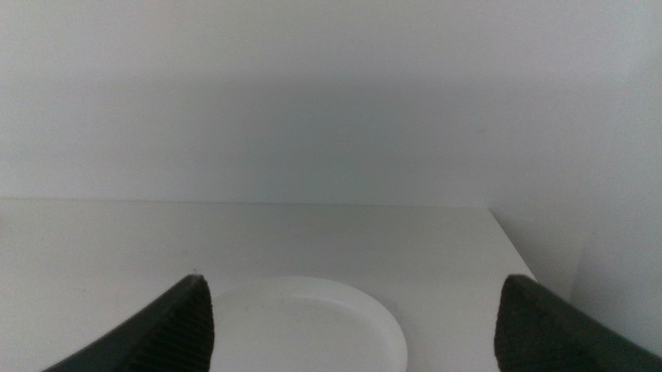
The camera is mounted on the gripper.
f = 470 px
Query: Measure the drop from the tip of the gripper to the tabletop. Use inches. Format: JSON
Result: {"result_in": 7.9}
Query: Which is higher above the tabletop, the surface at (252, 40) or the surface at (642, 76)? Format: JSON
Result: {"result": "surface at (252, 40)"}
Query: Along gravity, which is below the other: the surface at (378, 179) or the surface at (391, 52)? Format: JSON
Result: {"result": "surface at (378, 179)"}
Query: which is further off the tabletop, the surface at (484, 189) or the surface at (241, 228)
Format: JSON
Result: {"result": "surface at (484, 189)"}
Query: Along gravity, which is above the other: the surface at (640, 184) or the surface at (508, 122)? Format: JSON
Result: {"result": "surface at (508, 122)"}
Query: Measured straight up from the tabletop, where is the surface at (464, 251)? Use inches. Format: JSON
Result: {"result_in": 0.0}
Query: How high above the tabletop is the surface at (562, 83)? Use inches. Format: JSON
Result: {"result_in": 7.0}
